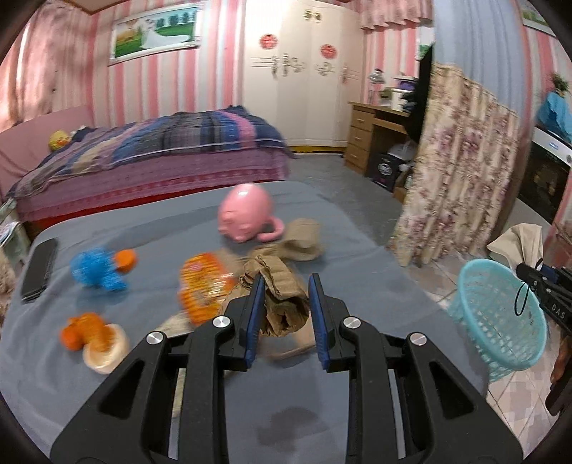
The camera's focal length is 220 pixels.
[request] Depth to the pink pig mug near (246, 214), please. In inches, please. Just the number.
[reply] 12.6
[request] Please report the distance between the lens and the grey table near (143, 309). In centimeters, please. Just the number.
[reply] 21.8
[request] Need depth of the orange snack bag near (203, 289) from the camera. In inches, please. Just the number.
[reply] 8.5
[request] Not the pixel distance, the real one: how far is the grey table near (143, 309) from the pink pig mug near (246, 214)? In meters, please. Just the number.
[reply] 0.198
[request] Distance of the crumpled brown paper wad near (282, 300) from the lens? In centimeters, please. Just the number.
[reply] 12.0
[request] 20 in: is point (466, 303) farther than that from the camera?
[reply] no
